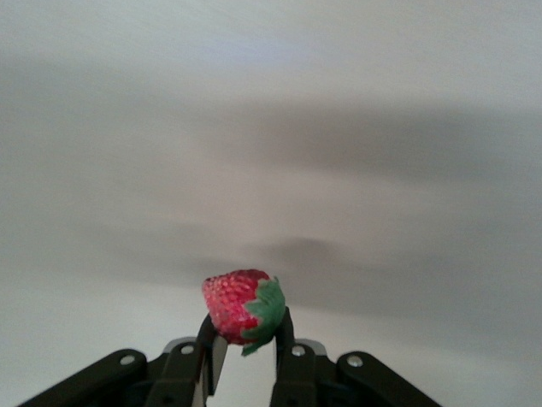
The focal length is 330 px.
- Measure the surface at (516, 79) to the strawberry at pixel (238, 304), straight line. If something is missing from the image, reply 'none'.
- 15.9 centimetres
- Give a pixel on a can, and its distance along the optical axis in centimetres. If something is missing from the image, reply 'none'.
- none
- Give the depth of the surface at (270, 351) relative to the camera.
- 22.9 centimetres
